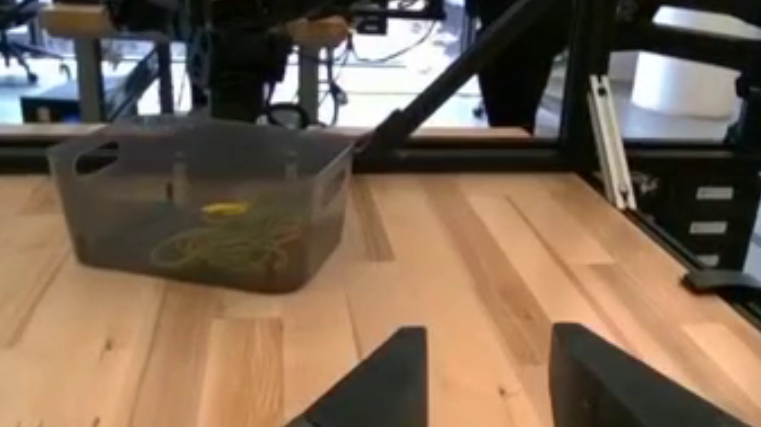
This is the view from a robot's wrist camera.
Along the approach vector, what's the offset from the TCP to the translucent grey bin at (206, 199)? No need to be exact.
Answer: 36 cm
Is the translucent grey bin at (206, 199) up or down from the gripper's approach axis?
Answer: down
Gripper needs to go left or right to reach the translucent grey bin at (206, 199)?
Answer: left
